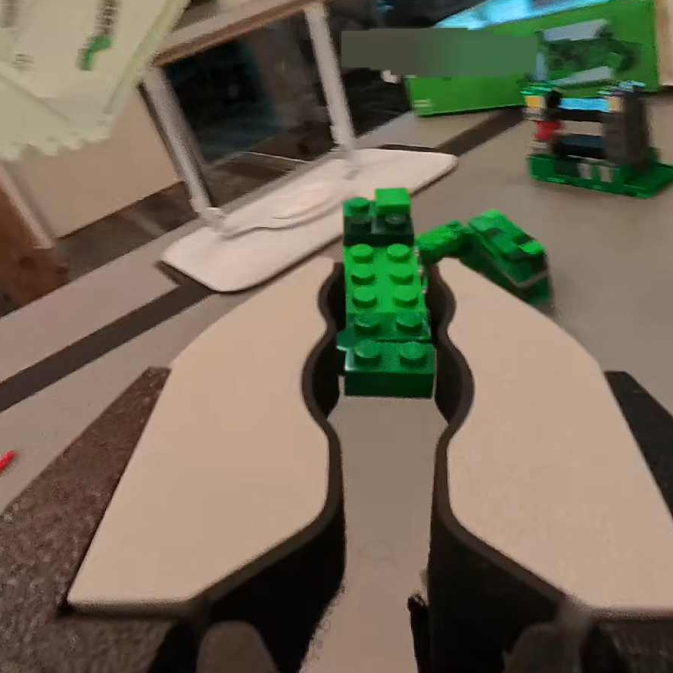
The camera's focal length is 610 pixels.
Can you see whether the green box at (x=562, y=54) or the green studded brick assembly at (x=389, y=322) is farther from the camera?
The green box
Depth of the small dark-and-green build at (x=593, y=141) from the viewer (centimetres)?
36.9 centimetres
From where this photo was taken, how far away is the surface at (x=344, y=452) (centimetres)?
25.5 centimetres
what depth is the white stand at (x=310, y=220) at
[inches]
19.1 inches
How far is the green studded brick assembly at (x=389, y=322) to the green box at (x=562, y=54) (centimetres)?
48.4 centimetres
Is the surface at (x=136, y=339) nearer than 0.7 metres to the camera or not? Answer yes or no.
Yes
